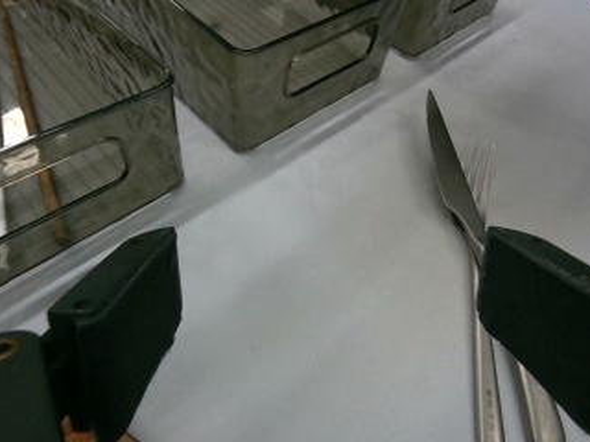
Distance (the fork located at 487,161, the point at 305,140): 13.5 cm.
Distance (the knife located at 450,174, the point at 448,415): 14.2 cm.
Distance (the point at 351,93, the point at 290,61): 9.5 cm.
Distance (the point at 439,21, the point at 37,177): 32.2 cm.
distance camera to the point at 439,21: 33.2 cm.
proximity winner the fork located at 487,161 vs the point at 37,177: The point at 37,177.
